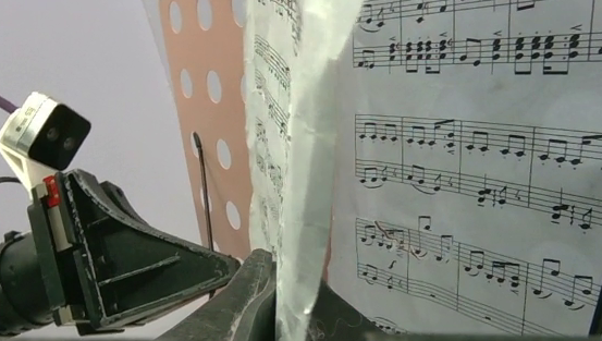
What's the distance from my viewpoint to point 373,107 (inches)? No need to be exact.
around 7 inches
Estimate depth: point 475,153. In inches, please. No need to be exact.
around 6 inches
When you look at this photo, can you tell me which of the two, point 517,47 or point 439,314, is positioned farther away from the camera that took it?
point 439,314
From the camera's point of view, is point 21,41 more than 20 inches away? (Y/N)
Y
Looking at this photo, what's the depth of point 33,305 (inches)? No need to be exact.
around 11 inches
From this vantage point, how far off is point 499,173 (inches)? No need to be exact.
around 6 inches
